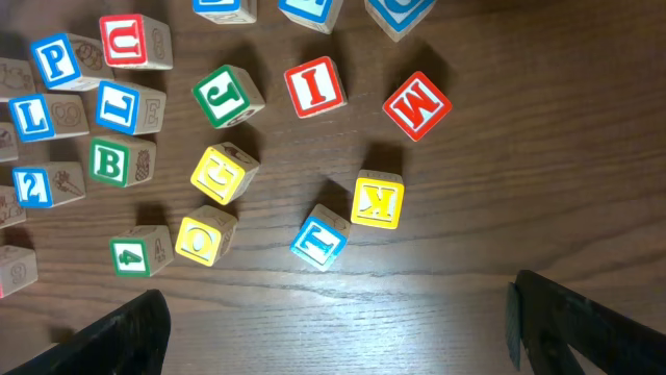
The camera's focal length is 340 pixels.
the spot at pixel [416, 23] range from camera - 21.4 centimetres
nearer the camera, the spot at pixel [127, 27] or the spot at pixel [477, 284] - the spot at pixel [127, 27]
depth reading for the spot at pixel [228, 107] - 21.4 centimetres
